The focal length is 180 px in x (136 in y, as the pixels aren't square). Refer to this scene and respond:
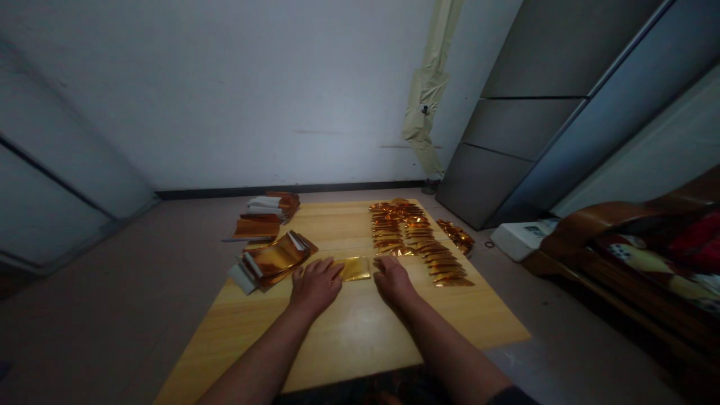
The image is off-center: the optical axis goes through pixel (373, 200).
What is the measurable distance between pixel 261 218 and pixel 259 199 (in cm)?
7.9

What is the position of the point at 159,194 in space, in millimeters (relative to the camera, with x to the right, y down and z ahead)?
(-1929, -69, 1594)

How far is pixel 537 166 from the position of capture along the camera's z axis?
0.96 m

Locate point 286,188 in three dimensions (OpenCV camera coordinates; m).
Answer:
(-0.953, -0.173, 1.935)

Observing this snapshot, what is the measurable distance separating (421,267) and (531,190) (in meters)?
1.14

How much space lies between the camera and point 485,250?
1.19m

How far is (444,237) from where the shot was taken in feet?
1.87

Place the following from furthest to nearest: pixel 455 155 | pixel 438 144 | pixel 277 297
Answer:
pixel 438 144
pixel 455 155
pixel 277 297

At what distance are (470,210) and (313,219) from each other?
121.9cm

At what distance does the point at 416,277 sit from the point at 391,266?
3.83 inches

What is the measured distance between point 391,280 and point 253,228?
46.7 centimetres

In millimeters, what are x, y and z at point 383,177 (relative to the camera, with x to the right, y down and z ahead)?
(99, -308, 1793)

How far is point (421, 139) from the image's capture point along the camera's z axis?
1638mm

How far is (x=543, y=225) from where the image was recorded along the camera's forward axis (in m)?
1.18

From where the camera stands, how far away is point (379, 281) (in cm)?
37.8

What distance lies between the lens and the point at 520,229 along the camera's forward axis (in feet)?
3.76

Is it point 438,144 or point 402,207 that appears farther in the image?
point 438,144

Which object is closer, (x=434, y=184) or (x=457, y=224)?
(x=457, y=224)

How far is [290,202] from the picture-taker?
2.030 feet

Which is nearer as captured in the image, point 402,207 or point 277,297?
point 277,297

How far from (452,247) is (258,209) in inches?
24.24

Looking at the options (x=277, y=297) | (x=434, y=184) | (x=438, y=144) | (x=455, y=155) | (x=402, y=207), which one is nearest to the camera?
(x=277, y=297)

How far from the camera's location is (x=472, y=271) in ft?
1.48
